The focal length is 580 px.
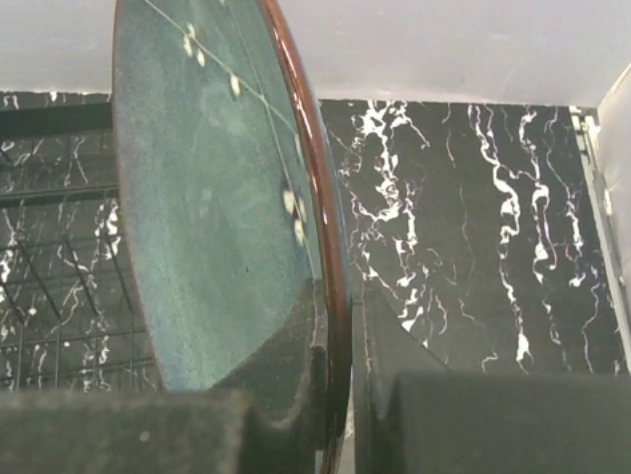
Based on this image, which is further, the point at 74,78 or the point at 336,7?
the point at 74,78

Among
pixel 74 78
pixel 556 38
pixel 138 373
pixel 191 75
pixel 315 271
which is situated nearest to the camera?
pixel 315 271

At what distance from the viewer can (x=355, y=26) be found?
589 millimetres

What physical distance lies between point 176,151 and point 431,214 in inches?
17.62

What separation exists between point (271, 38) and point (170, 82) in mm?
104

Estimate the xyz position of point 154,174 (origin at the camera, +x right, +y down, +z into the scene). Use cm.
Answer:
(-6.9, -2.7, 25.3)

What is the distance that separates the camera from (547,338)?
0.592 meters

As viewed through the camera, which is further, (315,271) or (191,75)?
(191,75)

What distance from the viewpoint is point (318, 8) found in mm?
569

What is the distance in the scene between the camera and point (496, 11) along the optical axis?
569 mm

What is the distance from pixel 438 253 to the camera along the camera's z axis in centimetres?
62.2

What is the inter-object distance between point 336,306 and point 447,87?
2.009 feet

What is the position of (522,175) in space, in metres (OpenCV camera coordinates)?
(0.244, -0.072, 0.664)

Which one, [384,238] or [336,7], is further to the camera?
[384,238]

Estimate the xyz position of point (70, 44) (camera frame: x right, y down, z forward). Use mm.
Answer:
(-255, -200, 609)

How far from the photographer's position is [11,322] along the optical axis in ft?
1.884

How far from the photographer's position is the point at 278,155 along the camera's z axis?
16.9 centimetres

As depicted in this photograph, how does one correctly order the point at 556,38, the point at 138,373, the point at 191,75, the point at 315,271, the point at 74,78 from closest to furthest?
the point at 315,271 < the point at 191,75 < the point at 138,373 < the point at 556,38 < the point at 74,78

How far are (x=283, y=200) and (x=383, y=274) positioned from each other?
450 mm

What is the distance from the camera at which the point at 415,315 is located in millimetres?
595

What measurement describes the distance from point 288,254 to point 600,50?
58.9cm

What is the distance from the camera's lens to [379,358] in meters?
0.090

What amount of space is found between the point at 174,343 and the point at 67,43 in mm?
468
